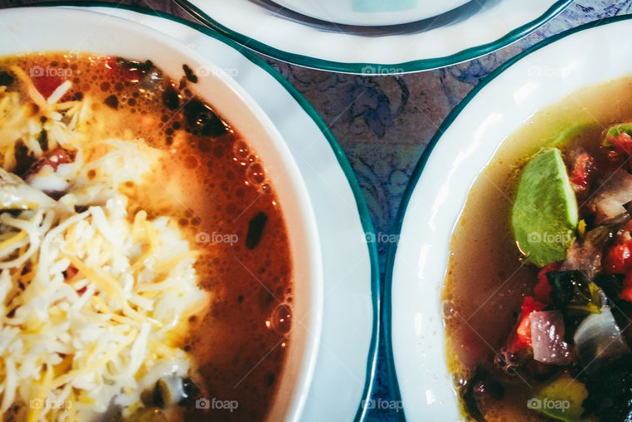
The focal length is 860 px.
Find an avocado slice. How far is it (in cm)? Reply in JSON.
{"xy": [544, 208], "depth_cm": 28.4}
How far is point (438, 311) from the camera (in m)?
0.29
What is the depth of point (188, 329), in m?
0.25
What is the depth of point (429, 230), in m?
0.29
